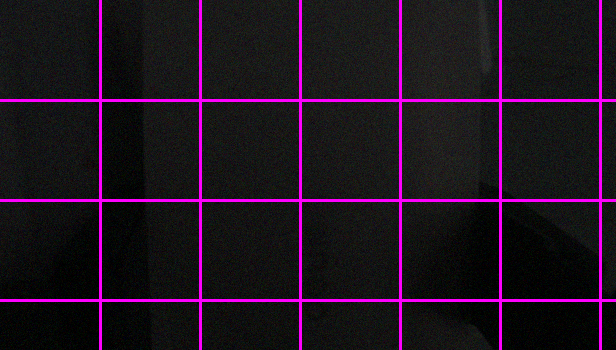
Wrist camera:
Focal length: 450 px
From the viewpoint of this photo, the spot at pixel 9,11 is 8cm away.
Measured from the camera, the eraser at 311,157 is 8cm away.
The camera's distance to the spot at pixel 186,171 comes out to 8cm.
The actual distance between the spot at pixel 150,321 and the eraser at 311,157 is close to 4cm.
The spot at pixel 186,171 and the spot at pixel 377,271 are 4cm apart.
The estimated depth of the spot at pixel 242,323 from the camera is 8cm.
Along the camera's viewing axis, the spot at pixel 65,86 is 9cm out.
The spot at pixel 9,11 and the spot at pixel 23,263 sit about 5cm from each other.
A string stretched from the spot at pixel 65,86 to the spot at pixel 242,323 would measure 6cm.
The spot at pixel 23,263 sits 8cm from the camera.
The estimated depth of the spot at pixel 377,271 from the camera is 8cm.
